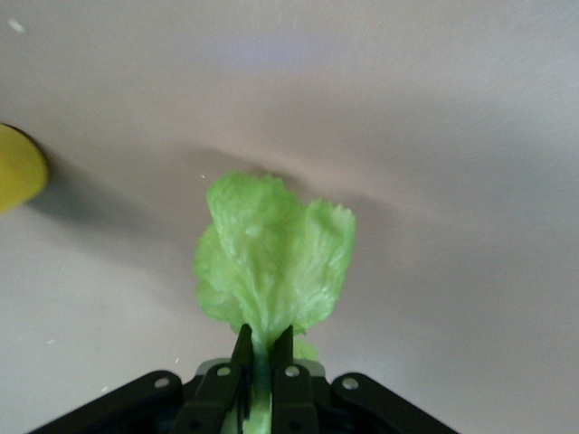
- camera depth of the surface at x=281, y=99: 18.4 centimetres
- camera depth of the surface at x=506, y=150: 19.0 centimetres
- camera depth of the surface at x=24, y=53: 18.2 centimetres
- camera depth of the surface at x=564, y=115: 17.9 centimetres
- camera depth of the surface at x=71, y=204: 22.6 centimetres
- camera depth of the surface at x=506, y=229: 21.4 centimetres
